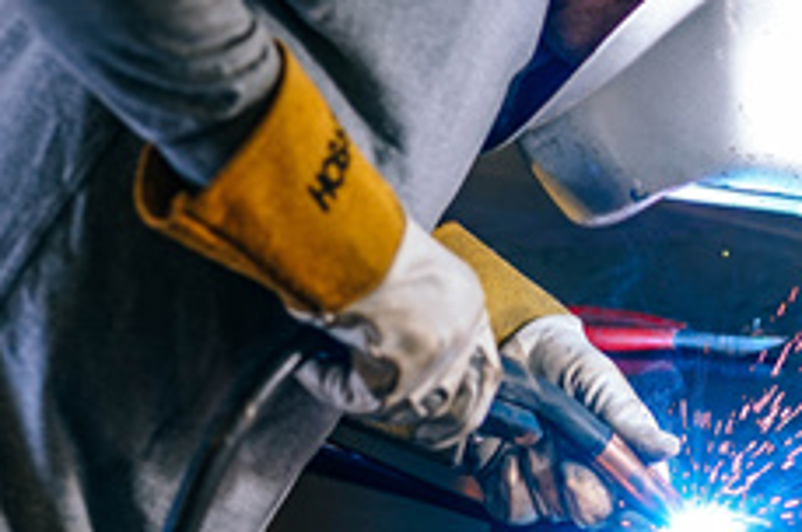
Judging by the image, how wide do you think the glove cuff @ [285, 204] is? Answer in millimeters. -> The glove cuff @ [285, 204]: about 147 mm.
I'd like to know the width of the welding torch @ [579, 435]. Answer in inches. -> Somewhere near 1.1 in.
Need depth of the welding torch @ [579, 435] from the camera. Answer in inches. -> That's 73.4 in.
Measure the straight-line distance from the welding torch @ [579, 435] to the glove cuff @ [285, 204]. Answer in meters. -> approx 0.332 m
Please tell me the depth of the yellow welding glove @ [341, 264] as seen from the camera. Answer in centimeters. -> Around 163.9 cm.
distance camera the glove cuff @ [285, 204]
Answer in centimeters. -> That's 160.9 cm.
